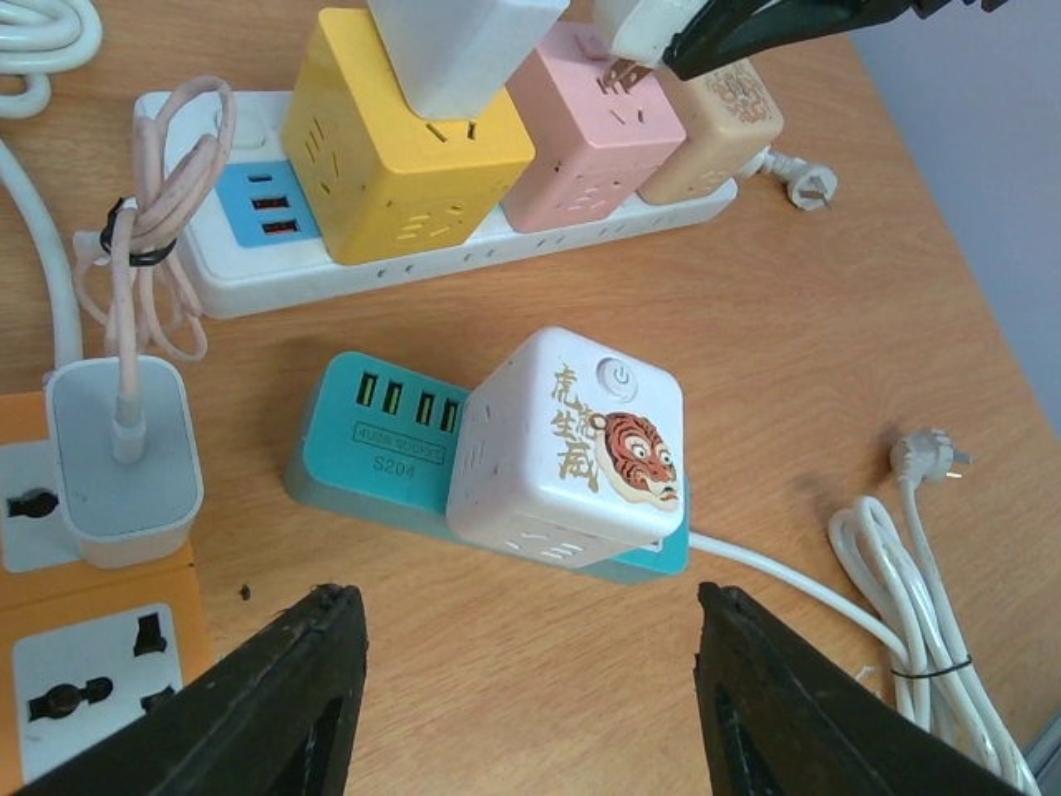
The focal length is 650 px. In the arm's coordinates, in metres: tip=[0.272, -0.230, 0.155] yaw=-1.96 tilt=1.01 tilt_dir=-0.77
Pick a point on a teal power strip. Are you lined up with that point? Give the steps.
Teal power strip: pixel (377, 446)
Going straight down, the gripper lands at: (303, 665)
Offset right in the picture ≈ 0.007 m
Offset up in the picture ≈ 0.067 m
Picture right, in the arm's axes = (cos(yaw), sin(yaw)) = (cos(-1.96), sin(-1.96)) = (-0.379, -0.925)
Picture up, in the arm's axes = (-sin(yaw), cos(yaw)) = (0.925, -0.379)
Move = offset right · picture right + offset up · picture up = 0.007 · (-0.379, -0.925) + 0.067 · (0.925, -0.379) = (0.059, -0.032) m
Goal = tip + move = (0.272, -0.230) + (0.059, -0.032) = (0.331, -0.262) m
Length of the move = √(0.059² + (-0.032)²) = 0.067 m
Lined up (within 0.02 m)? 0.067 ≥ 0.02, so no
